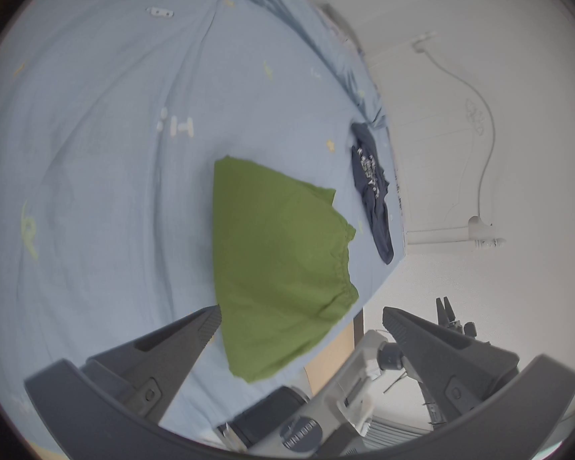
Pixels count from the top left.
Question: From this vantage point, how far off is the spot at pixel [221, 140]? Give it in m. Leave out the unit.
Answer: 0.206

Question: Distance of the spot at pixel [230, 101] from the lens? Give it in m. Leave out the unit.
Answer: 0.212

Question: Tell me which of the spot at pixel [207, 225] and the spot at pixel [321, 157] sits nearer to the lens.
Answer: spot at pixel [207, 225]

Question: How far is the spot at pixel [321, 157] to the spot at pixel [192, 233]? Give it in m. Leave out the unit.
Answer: 0.303

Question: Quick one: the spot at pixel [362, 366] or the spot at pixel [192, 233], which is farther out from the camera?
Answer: spot at pixel [362, 366]

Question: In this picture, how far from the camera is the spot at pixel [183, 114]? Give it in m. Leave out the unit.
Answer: 0.169

